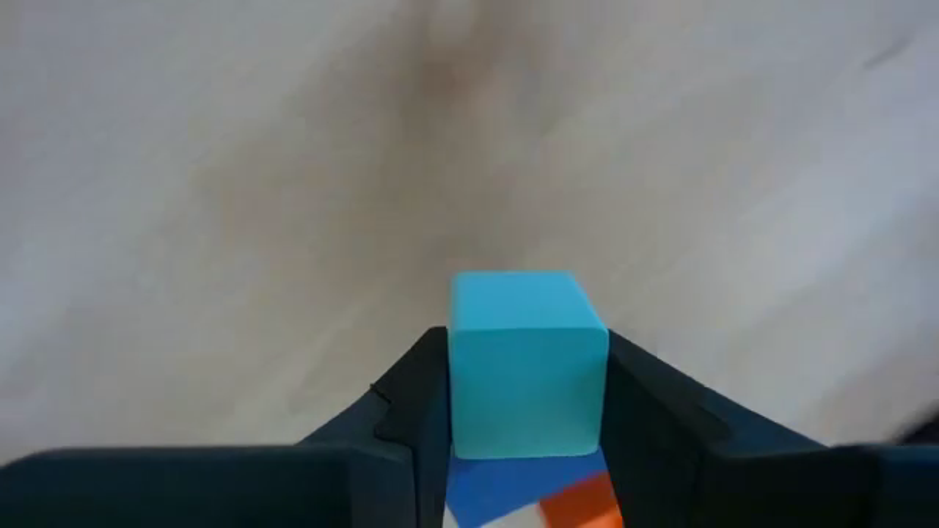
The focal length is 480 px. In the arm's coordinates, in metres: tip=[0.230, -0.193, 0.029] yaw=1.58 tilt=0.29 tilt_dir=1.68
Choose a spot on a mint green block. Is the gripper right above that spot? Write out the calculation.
Mint green block: at (524, 364)
Spot straight below the gripper: (517, 351)
Error right in the picture ≈ -0.007 m
Error up in the picture ≈ 0.008 m, after correcting for the viewing angle (in raw pixels, the point is below the landing spot)
Picture right, in the arm's axes = (cos(yaw), sin(yaw)) = (cos(1.58), sin(1.58)) = (-0.009, 1.000)
Picture up, in the arm's axes = (-sin(yaw), cos(yaw)) = (-1.000, -0.009)
Move = error right × picture right + error up × picture up = -0.007 × (-0.009, 1.000) + 0.008 × (-1.000, -0.009) = (-0.008, -0.007) m
Goal = tip + move = (0.230, -0.193) + (-0.008, -0.007) = (0.222, -0.200) m
Length of the move = √((-0.008)² + (-0.007)²) = 0.011 m
Lined up (within 0.02 m)? 0.011 < 0.02, so yes
